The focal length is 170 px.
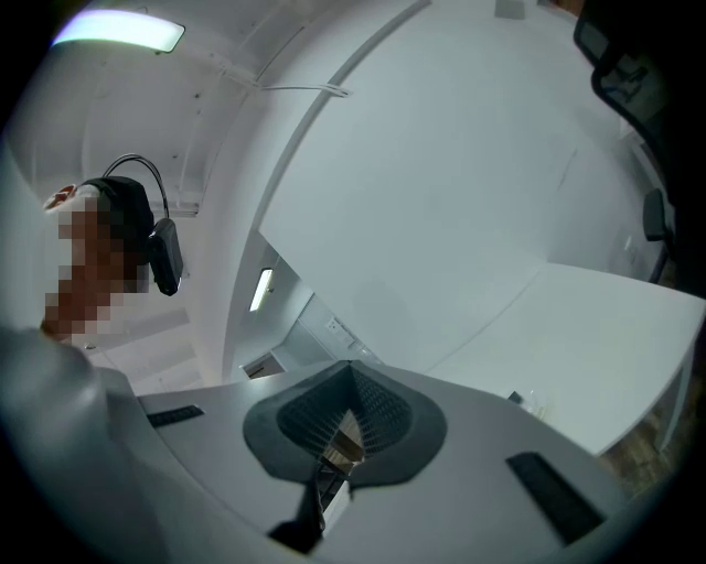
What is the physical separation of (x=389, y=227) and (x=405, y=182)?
0.690 ft

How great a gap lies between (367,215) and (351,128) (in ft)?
1.581

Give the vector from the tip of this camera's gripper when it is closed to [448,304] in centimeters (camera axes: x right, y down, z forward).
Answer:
(42.1, 5.9, 56.1)

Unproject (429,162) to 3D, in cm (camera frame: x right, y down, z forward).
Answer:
(32.0, -49.2, 58.2)

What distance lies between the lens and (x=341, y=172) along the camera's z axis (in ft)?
2.453

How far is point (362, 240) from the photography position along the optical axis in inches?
30.56

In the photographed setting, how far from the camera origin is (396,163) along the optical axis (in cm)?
63.8

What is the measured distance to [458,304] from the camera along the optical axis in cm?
64.8

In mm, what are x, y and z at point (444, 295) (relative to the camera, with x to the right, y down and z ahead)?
(392, 73, 670)

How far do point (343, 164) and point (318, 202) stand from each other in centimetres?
23.3

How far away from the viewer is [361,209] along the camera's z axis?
747 mm

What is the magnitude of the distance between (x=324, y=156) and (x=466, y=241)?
80.5 cm

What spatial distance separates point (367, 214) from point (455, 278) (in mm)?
478

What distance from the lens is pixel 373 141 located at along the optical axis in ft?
2.138

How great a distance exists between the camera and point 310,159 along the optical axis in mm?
798

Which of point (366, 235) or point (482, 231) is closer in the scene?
point (482, 231)

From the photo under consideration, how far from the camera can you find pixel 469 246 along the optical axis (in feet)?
1.939

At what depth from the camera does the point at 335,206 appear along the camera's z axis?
79.6 centimetres

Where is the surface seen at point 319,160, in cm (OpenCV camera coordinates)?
(-18.5, -64.3, 77.9)

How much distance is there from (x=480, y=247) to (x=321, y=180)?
820 millimetres

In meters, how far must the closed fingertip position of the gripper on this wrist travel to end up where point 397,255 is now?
0.668
